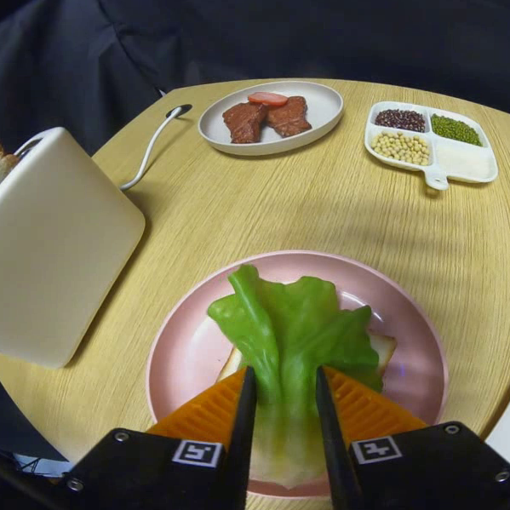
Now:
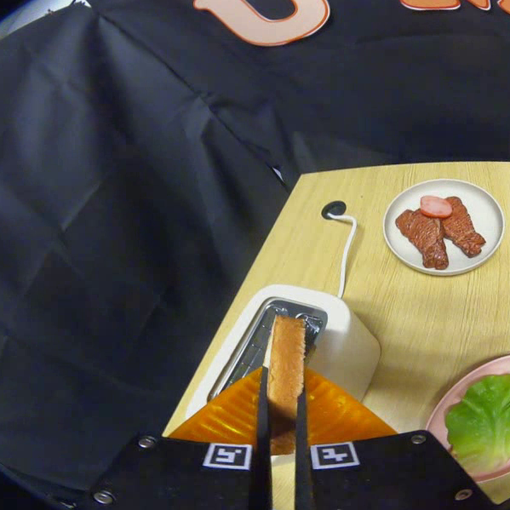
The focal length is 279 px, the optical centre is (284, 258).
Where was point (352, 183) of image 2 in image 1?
[210, 92]
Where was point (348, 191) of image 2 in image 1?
[202, 97]
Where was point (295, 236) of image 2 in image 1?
[134, 132]
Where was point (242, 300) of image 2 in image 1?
hidden
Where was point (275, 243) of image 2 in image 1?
[115, 144]
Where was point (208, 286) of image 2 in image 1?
hidden
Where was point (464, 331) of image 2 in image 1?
[250, 216]
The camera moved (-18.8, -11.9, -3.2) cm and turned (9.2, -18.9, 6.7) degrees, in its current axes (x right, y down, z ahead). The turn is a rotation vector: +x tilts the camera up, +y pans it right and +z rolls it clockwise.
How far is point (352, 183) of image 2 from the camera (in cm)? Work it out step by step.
Match in image 1: (210, 92)
Lens distortion: too large to triangulate
Depth by eye ≈ 62.7 cm
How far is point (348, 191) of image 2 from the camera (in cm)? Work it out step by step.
Match in image 1: (202, 97)
Lens distortion: too large to triangulate
Depth by eye ≈ 61.4 cm
